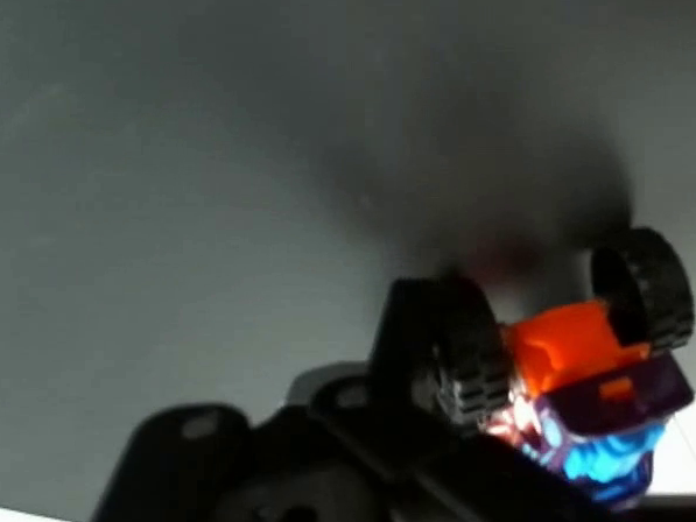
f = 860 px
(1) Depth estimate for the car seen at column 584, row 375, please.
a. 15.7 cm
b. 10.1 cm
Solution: a
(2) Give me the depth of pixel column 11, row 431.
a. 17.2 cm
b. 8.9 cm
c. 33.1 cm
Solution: a
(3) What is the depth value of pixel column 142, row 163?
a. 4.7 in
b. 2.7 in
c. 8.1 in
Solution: a
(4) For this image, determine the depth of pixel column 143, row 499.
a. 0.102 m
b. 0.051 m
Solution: a
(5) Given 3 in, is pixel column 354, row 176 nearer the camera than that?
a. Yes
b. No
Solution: b
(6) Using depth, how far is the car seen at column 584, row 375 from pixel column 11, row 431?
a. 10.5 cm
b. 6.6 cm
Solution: a
